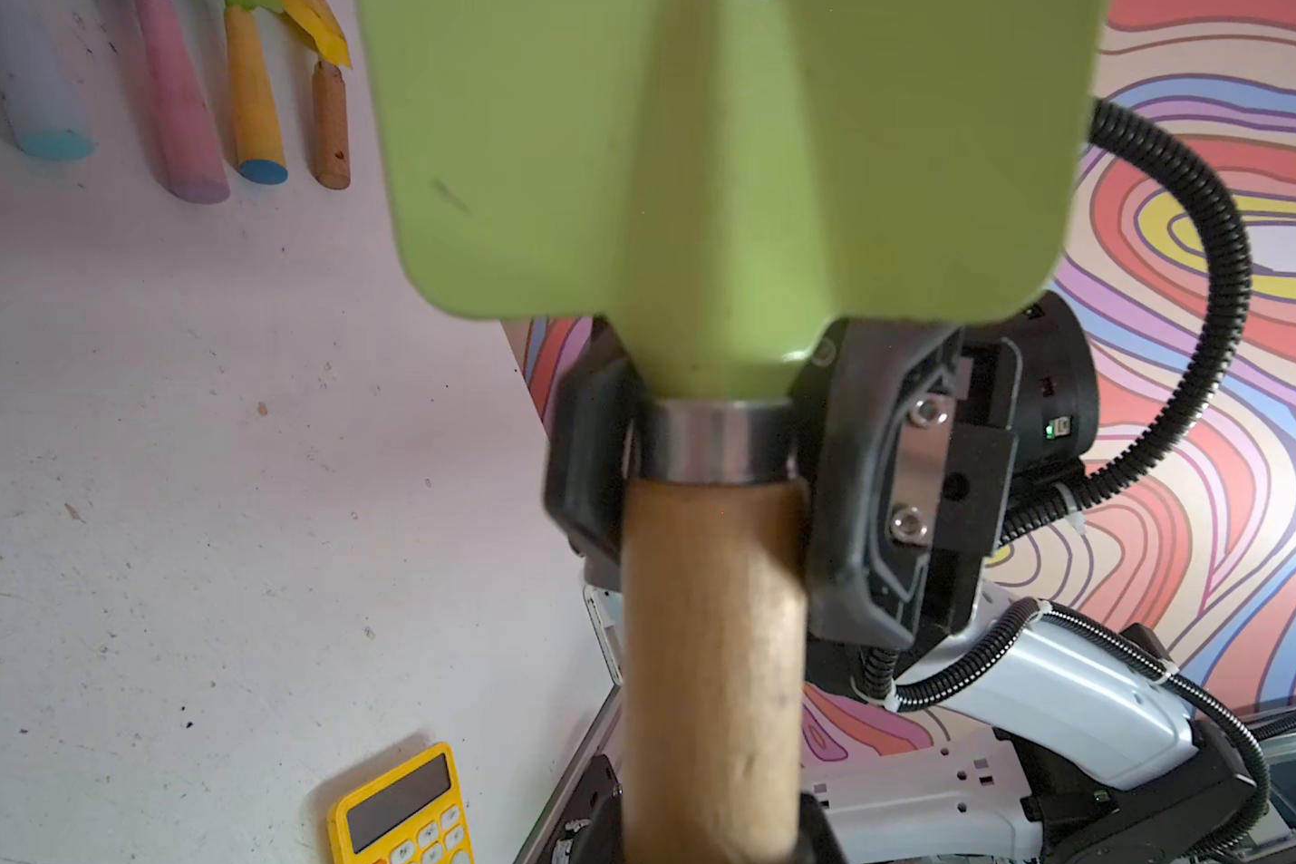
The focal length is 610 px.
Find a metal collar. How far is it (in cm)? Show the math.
Position in the image: (713, 443)
Opposite edges: (633, 436), (793, 445)
Span in the image = sqrt((793 - 633)**2 + (445 - 436)**2) = 160 px
True span ~ 1.9 cm
Depth = focal length * true span / span in the image = 610 * 1.9 / 160 = 7.2 cm
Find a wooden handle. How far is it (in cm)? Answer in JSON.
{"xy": [710, 661], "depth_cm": 6.9}
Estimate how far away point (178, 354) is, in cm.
30.5
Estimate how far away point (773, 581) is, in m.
0.070
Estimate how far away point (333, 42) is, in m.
0.463
